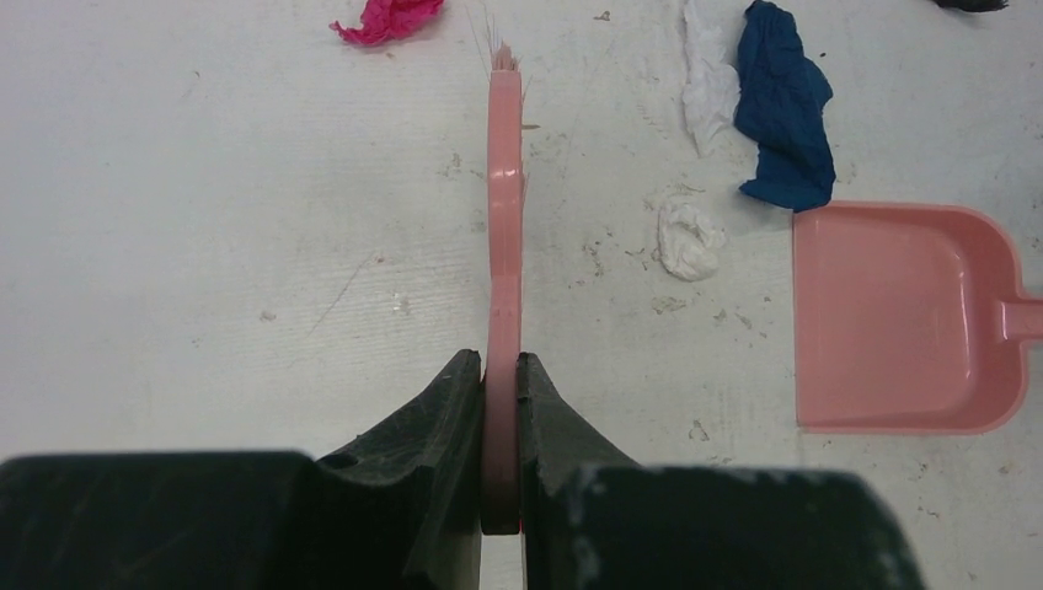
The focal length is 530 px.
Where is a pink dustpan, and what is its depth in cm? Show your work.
Pixel: (918, 314)
Edge pixels: (918, 205), (918, 433)
Size in the image = 433 - 205 = 228 px
Actual size: about 14.8 cm
Distance from the camera = focal length * actual size / size in the image = 530 * 14.8 / 228 = 34.4 cm
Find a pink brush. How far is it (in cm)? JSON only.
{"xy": [504, 504], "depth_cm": 4.4}
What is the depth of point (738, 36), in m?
0.355
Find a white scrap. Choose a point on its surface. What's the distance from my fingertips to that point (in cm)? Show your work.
Where the fingertips would meet: pixel (500, 362), depth: about 14.9 cm
White scrap: pixel (711, 89), depth: about 34.1 cm
Forward = object depth - fingertip depth = 34.1 - 14.9 = 19.2 cm
Right of the fingertips: about 12.9 cm
Down from the fingertips: about -15.4 cm
Straight-line distance = sqrt(forward^2 + right^2 + down^2) = sqrt(19.2^2 + 12.9^2 + (-15.4)^2) = 27.8 cm
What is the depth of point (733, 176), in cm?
34.4
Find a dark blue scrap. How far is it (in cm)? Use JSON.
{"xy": [787, 92], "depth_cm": 32.8}
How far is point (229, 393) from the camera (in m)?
0.300
